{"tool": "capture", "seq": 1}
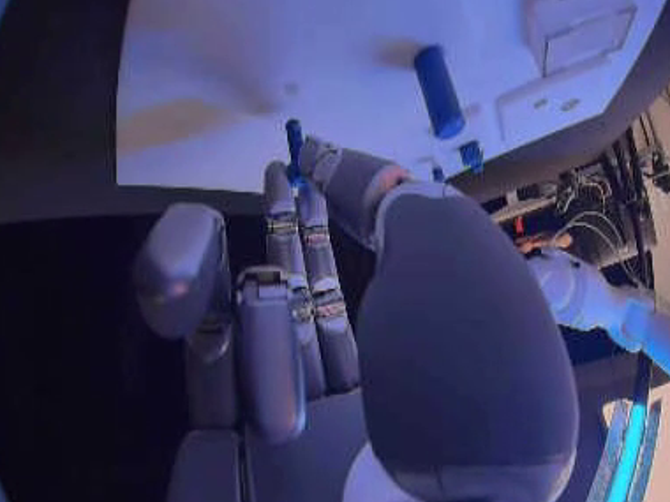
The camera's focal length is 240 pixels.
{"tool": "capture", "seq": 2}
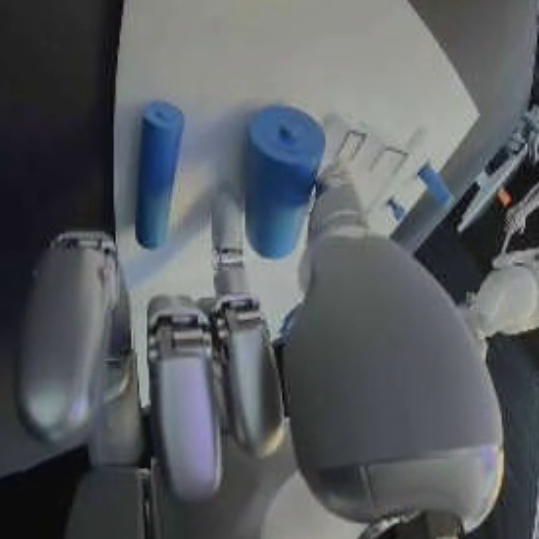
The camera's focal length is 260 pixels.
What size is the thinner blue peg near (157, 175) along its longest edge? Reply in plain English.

Looks like 4.7cm.

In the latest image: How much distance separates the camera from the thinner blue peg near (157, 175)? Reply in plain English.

It's about 8.2cm away.

